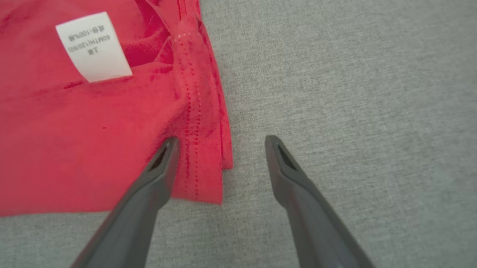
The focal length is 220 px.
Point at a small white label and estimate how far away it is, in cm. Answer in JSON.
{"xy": [87, 33], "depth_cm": 10.5}
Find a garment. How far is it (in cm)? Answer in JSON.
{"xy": [49, 137], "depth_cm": 13.5}
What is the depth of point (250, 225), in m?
0.111
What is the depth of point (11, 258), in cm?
12.0
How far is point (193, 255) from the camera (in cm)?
10.9
